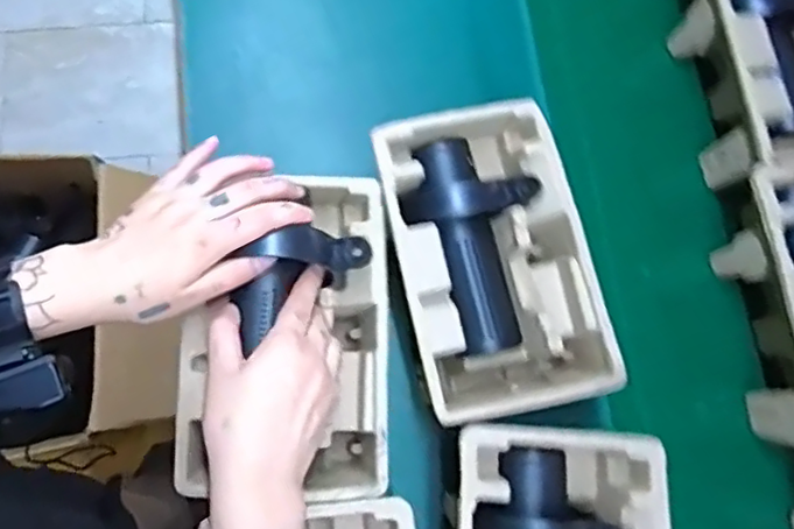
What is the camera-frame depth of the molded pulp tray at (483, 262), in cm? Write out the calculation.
Edges: (462, 109), (534, 411)
Physical span parallel to the image plane: about 25.2 cm
Span in the image = sqrt((534 - 462)^2 + (411 - 109)^2) = 310 px
Focal length: about 710 px
Depth = focal length * physical span / span in the image = 710 * 25.2 / 310 = 57.7 cm
